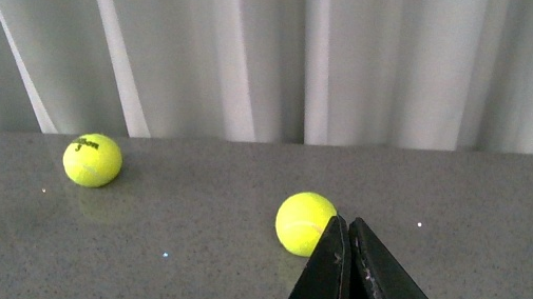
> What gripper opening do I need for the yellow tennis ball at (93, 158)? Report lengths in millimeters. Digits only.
68
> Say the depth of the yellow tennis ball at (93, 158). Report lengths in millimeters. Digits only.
528
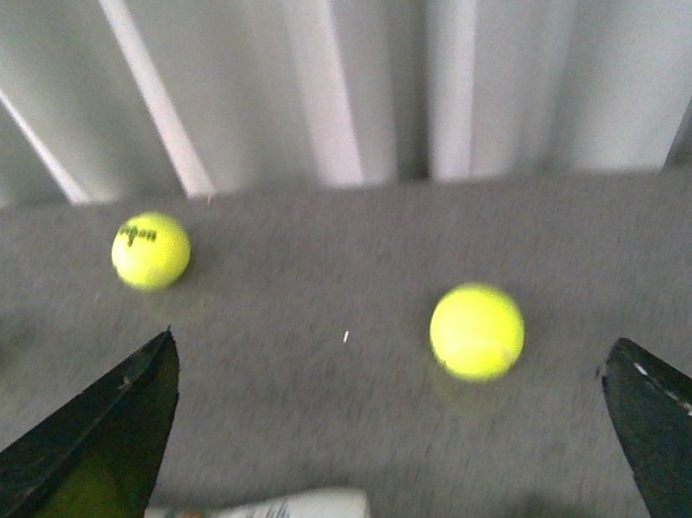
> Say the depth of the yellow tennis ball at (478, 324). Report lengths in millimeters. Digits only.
363
